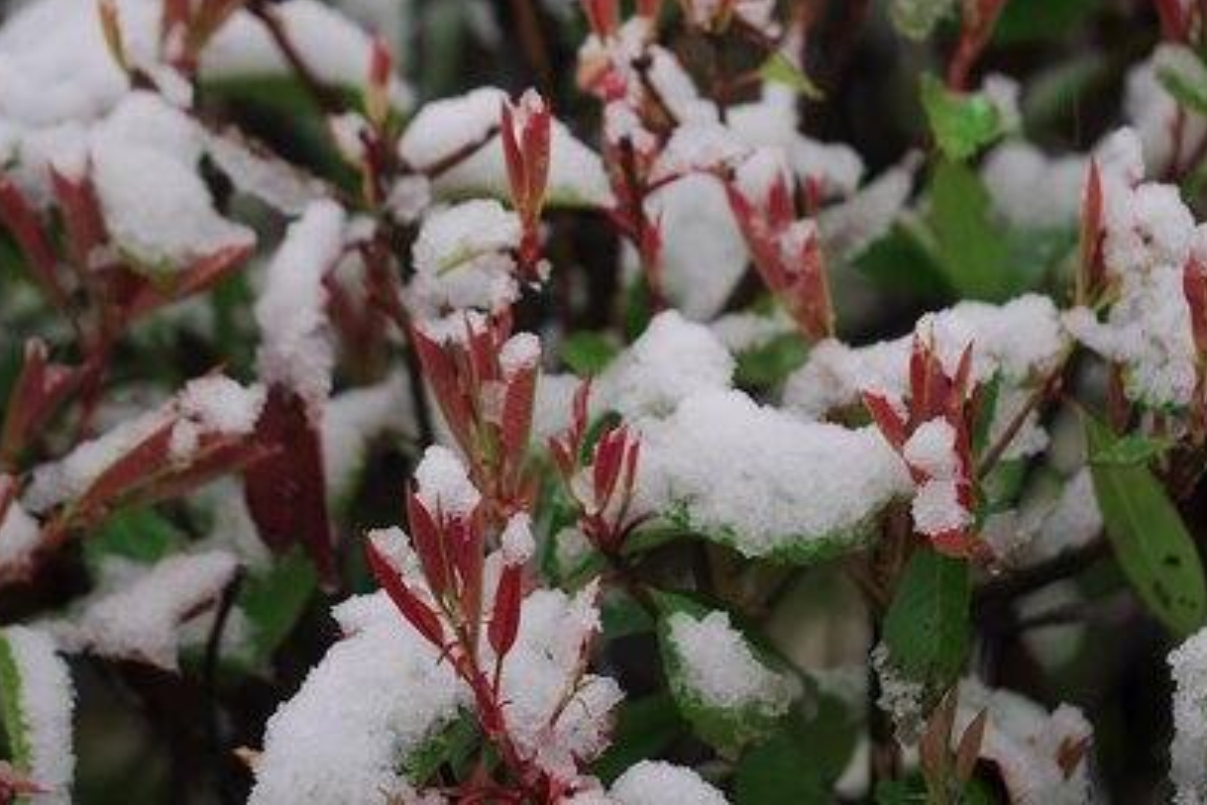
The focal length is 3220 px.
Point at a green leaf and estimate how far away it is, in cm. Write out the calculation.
Position in the image: (1146, 536)
Endpoints: (1086, 414), (1193, 631)
Size in pixels = √((1193 - 1086)² + (631 - 414)²) = 242 px
Physical size ≈ 6.2 cm
Depth = focal length · physical size / size in pixels = 3220 · 6.2 / 242 = 82.5 cm
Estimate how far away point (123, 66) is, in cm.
90.7
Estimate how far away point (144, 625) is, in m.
0.850
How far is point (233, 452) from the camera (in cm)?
84.9
